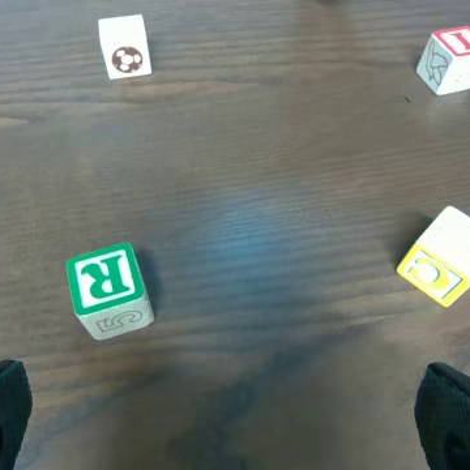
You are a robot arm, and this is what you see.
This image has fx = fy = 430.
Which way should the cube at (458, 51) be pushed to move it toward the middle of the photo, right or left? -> Left.
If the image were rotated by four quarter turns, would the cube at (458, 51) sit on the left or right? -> Right.
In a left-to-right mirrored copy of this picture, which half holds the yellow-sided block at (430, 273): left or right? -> Left.
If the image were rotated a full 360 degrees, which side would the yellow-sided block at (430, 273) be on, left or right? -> Right.
